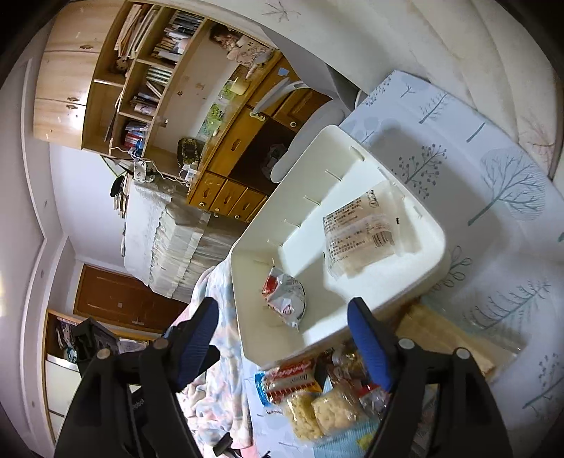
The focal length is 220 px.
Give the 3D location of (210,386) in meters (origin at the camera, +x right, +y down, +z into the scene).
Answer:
(-0.365, 0.721, 0.861)

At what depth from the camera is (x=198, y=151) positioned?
1.512m

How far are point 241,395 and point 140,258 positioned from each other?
1.941 m

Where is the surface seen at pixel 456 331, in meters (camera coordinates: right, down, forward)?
(0.152, 0.078, 0.131)

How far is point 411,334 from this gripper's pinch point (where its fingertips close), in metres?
0.142

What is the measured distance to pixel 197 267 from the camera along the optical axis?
6.177 feet

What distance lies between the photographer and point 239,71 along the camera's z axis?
3.719 feet

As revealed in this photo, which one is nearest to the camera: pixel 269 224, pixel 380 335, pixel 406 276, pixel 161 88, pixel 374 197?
pixel 380 335

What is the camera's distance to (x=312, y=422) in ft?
0.756

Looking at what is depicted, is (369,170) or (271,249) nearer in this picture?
(369,170)

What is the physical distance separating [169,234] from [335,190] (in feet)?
5.105

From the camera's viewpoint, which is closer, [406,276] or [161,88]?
[406,276]

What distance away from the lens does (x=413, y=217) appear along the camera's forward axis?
23.2cm

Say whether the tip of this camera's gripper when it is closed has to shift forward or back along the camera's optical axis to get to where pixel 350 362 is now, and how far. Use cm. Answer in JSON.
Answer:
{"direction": "forward", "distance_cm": 8.9}

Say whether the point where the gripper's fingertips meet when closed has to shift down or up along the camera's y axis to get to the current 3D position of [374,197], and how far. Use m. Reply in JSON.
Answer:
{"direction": "up", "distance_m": 0.094}

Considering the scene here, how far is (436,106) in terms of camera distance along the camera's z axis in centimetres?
21.2

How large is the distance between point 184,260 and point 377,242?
6.072 feet

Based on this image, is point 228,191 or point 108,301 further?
point 108,301

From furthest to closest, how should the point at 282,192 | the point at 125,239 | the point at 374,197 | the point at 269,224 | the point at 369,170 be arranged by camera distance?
1. the point at 125,239
2. the point at 269,224
3. the point at 282,192
4. the point at 369,170
5. the point at 374,197

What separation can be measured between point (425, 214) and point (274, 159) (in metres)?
1.567

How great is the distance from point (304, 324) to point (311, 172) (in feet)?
0.812

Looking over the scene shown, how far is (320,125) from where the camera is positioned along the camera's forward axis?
2.514 ft

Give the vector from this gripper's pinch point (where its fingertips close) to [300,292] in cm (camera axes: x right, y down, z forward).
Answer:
(2.5, 4.1, 20.1)

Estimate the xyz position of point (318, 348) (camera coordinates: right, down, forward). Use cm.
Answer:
(4.2, 12.3, 22.8)

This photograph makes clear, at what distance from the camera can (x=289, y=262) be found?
16.27 inches

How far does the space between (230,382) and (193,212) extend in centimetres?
125.4

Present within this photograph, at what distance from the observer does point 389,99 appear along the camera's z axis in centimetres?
29.0
